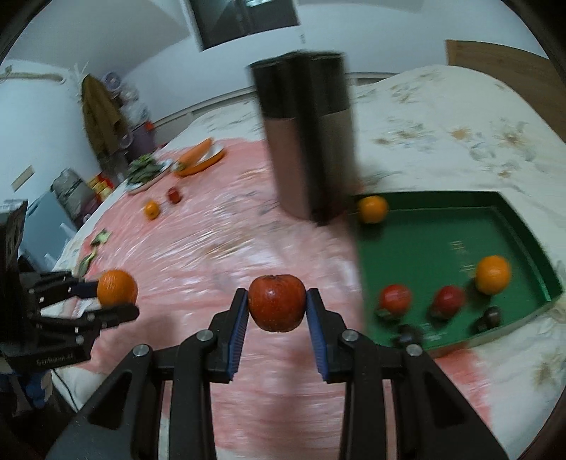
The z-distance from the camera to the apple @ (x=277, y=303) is 10 cm.
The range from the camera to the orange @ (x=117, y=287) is 15 cm.
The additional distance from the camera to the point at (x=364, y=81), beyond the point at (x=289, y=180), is 117 cm.
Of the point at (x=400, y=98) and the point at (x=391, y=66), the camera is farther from the point at (x=391, y=66).
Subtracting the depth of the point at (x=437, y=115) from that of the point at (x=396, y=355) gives -41 cm.
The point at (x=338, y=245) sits 26 cm from the camera.
